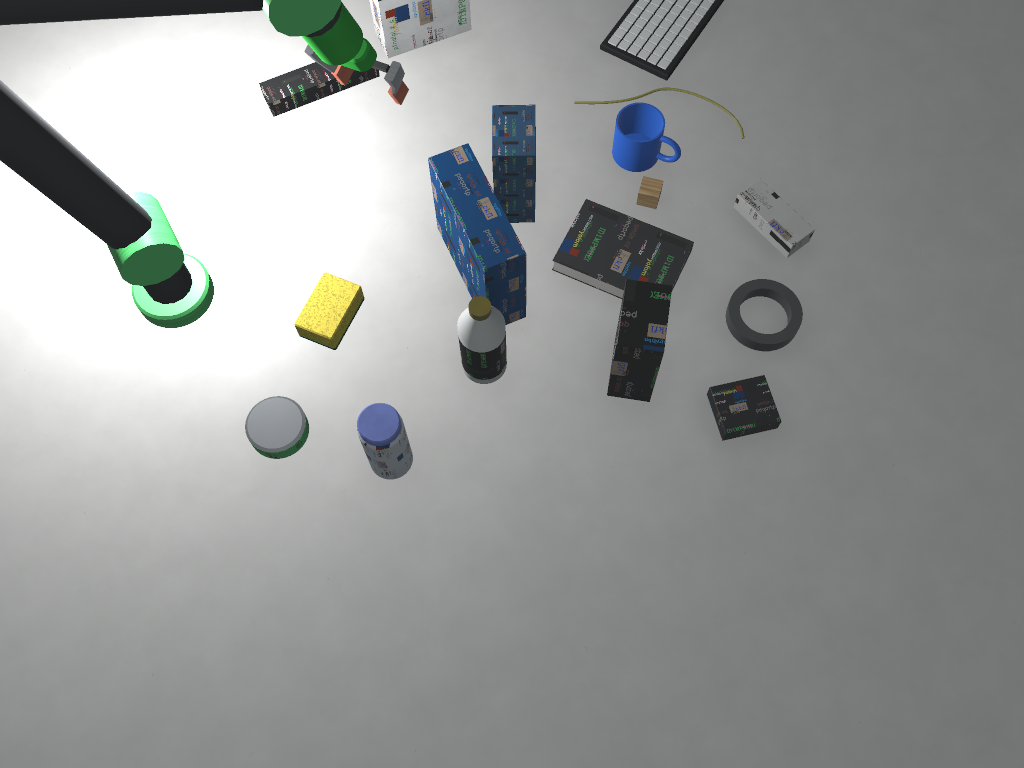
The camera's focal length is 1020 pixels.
Query: Jaw opening for the sponge at column 329, row 311, in m?
Result: 0.07 m
Query: Jaw opening for the roll of tape at column 772, row 293, in m?
Result: 0.11 m
Query: How far does the book at column 619, row 251 lie from the point of view of this shot, in m?
Result: 1.54 m
Query: What would a ruler say the sponge at column 329, row 311 is, lengthwise, in m?
Result: 0.10 m
Query: what depth is the roll of tape at column 772, row 293 at
Report lengths in m.
Result: 1.53 m
